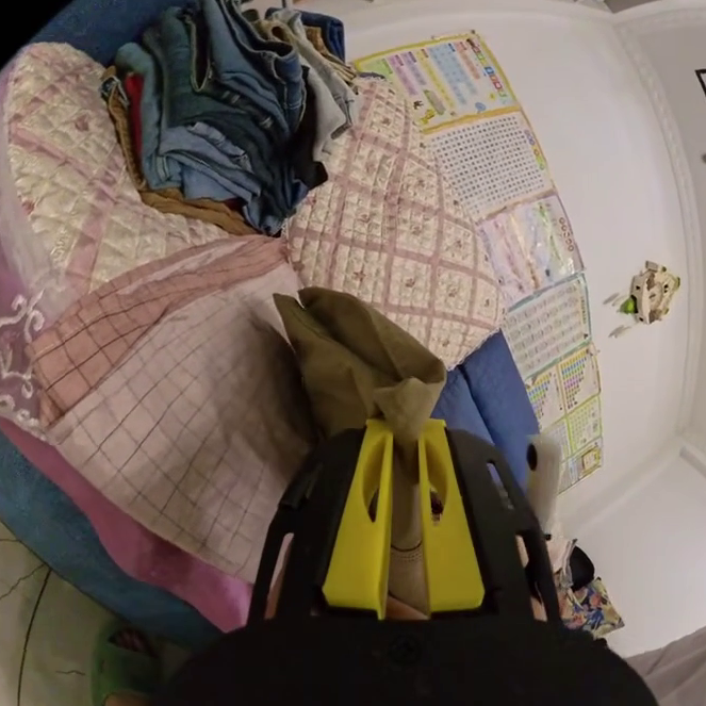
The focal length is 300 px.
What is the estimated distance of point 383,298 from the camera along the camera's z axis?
136.0 centimetres

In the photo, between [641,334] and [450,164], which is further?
[641,334]

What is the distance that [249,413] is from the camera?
1.469 feet

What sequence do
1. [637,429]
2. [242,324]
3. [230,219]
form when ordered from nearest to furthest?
[242,324] < [230,219] < [637,429]

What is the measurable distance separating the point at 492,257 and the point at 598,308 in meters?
1.373

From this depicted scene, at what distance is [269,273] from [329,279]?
0.356 meters

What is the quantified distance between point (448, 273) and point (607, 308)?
2.211 m

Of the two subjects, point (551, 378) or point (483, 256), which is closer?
point (483, 256)

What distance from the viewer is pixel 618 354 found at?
2.516 metres

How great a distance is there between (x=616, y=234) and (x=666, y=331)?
1.689m

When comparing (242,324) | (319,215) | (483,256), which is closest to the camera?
(242,324)

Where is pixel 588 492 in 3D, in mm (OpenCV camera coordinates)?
(3595, 2009, 3271)

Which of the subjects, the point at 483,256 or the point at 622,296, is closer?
the point at 483,256

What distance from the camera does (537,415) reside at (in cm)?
266.5

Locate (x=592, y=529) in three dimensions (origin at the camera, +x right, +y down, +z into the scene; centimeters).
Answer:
(376.4, 266.3, 311.4)

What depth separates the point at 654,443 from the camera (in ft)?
10.226

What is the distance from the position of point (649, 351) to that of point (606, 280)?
1.381 metres

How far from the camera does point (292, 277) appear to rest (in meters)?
1.190

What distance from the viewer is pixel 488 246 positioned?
2089 mm

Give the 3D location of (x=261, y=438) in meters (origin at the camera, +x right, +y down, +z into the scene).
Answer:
(-0.142, 0.123, 0.436)

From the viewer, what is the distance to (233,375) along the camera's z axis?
1.534 ft

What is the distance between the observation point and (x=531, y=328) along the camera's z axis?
7.764 feet

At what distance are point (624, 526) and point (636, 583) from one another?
3.201 feet
